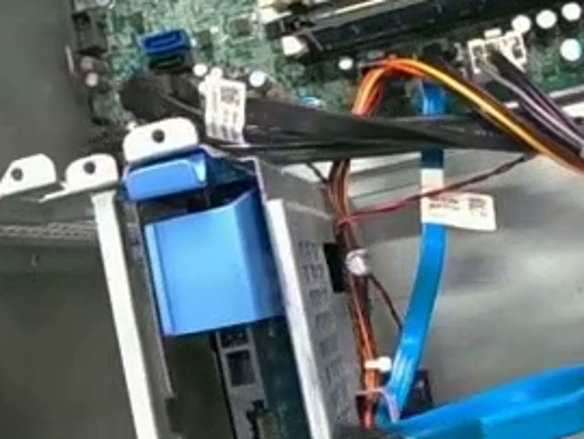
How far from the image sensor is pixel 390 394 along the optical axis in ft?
0.833

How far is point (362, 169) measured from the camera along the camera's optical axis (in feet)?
0.944

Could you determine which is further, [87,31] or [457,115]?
[87,31]

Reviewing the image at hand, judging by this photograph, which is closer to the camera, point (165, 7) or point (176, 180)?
point (176, 180)

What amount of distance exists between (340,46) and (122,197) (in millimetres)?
147

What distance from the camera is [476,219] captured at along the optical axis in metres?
0.276

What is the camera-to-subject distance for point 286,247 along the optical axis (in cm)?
20.0

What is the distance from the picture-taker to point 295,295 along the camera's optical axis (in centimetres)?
20.0

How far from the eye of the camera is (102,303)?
33.2cm

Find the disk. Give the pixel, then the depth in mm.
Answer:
[204,264], 192 mm

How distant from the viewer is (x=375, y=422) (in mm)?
249

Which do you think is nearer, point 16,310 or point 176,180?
point 176,180

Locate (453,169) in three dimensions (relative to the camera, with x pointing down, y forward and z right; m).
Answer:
(-0.016, 0.280, 0.053)

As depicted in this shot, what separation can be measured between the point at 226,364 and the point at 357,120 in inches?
3.89

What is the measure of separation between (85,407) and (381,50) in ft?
0.546

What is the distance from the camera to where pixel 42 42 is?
1.031 ft

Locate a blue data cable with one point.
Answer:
(487, 422)

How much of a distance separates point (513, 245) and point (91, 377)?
16.6 cm

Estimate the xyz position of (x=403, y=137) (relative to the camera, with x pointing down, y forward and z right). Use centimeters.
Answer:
(-2.6, 27.0, 3.5)
